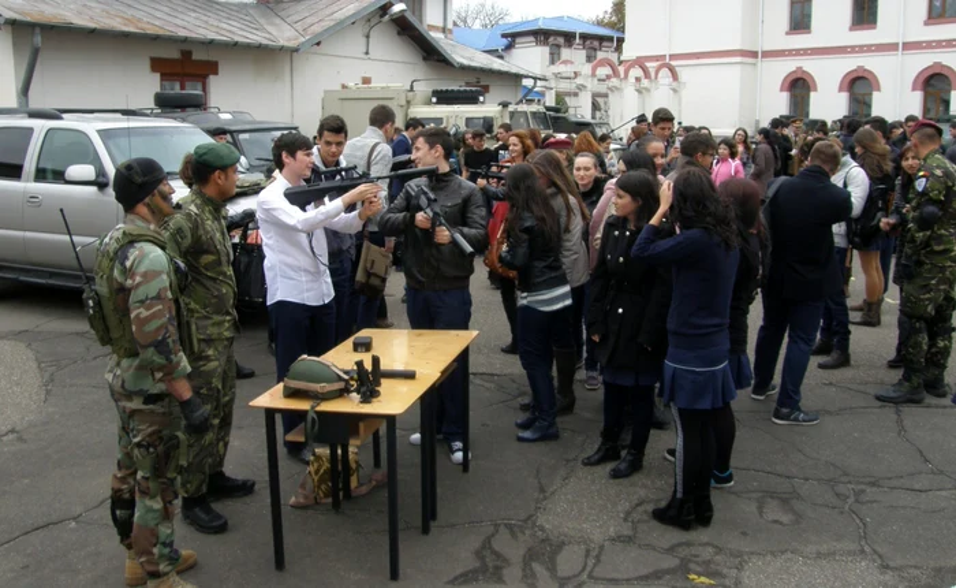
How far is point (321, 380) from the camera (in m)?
3.740
